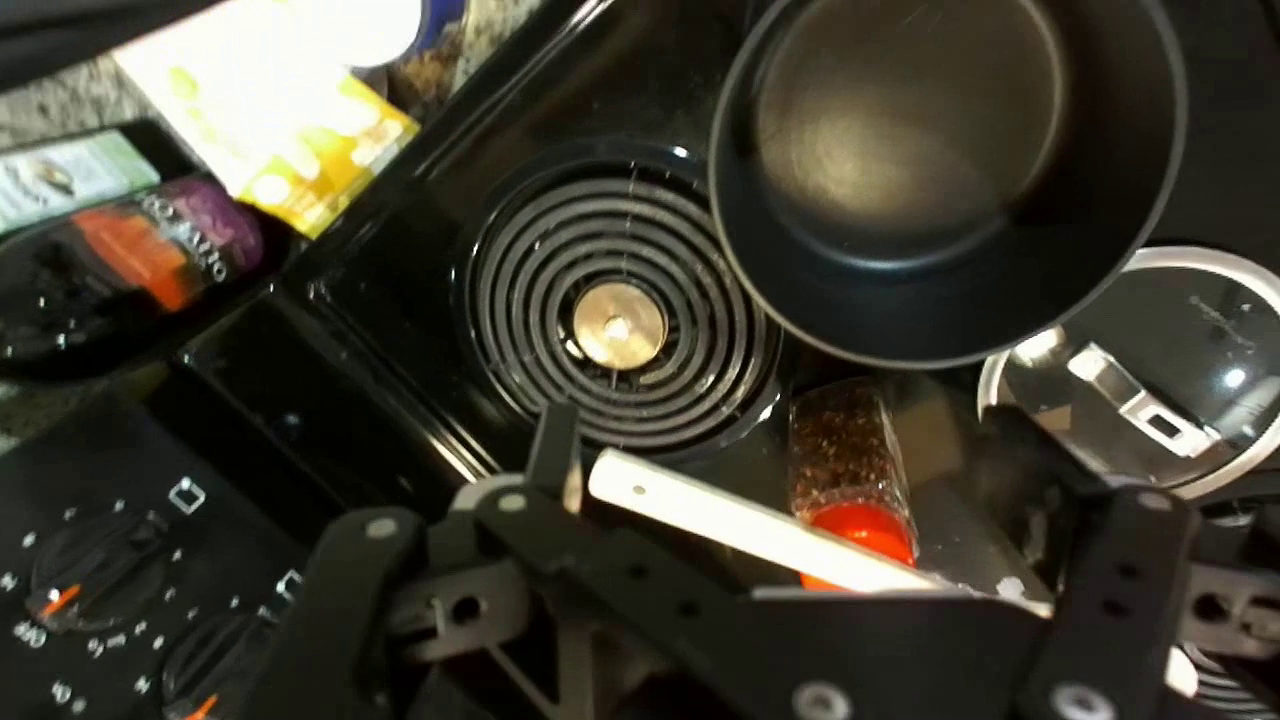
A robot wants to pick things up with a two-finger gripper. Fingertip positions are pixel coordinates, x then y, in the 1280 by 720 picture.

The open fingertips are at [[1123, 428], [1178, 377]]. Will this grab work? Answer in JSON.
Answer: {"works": true}

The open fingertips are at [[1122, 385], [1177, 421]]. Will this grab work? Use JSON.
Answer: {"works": false, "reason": "finger_hits_object"}

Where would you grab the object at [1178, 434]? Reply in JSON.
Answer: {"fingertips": [[1103, 413], [1158, 364]]}

